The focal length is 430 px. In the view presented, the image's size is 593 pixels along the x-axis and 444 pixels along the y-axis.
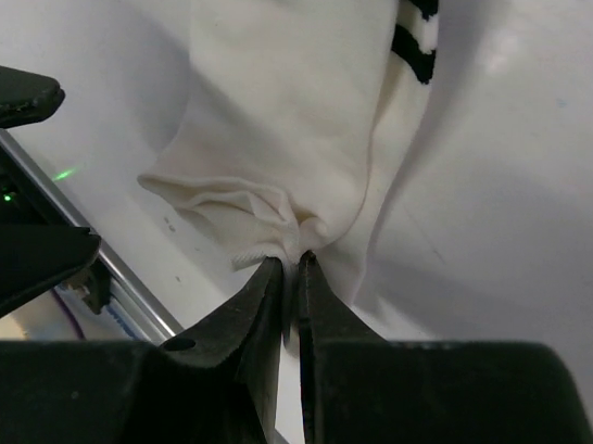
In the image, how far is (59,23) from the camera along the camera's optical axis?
0.199m

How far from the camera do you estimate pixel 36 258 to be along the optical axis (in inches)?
5.55

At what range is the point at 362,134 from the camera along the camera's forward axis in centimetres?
11.2

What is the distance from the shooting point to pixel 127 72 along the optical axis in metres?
0.181

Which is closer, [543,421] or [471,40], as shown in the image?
[543,421]

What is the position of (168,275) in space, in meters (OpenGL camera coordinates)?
(-0.076, -0.032, -0.257)

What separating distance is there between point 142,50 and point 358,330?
14.3 centimetres

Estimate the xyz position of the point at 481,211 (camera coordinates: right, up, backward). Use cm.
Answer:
(4.7, 0.3, -10.7)

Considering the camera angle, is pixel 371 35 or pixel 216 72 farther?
pixel 216 72

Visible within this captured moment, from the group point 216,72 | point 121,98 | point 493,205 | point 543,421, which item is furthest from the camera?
point 121,98

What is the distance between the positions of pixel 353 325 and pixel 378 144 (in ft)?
0.164

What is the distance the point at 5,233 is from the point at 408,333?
142 mm

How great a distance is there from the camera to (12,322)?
57.9cm

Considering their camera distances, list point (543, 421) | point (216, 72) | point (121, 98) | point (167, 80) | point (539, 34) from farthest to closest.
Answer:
point (121, 98), point (167, 80), point (216, 72), point (539, 34), point (543, 421)

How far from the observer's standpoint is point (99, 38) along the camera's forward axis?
0.601ft

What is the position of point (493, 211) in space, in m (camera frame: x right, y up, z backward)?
(0.049, 0.003, -0.105)

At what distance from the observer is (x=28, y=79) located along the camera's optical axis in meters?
0.103

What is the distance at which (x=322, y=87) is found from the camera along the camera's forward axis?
11.4 cm

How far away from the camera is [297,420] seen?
2.33 inches

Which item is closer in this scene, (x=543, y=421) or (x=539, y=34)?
(x=543, y=421)

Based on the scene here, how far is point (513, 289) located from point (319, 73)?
7.7 cm

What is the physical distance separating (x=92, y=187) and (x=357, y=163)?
0.685 feet

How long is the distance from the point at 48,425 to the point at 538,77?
9.7 centimetres
